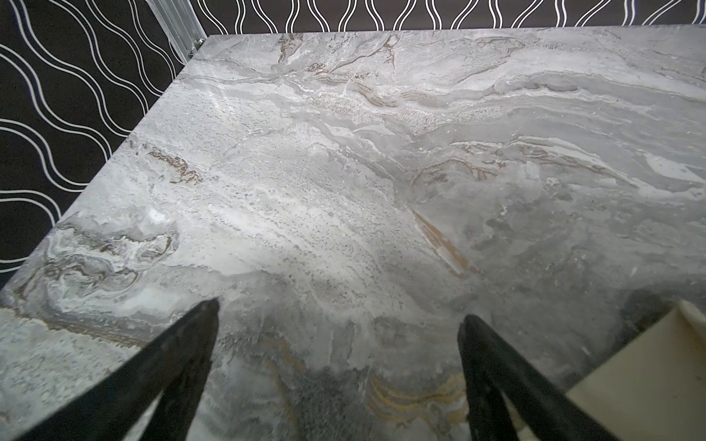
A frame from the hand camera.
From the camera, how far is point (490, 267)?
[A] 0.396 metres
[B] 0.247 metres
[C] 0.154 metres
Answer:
[C] 0.154 metres
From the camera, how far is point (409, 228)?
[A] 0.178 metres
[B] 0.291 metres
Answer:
[A] 0.178 metres
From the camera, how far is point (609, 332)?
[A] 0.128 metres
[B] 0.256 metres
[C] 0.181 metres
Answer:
[A] 0.128 metres
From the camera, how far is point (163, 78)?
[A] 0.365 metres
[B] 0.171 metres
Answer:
[A] 0.365 metres
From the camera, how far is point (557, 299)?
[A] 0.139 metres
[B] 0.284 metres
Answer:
[A] 0.139 metres
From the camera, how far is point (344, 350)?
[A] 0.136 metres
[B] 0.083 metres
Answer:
[A] 0.136 metres
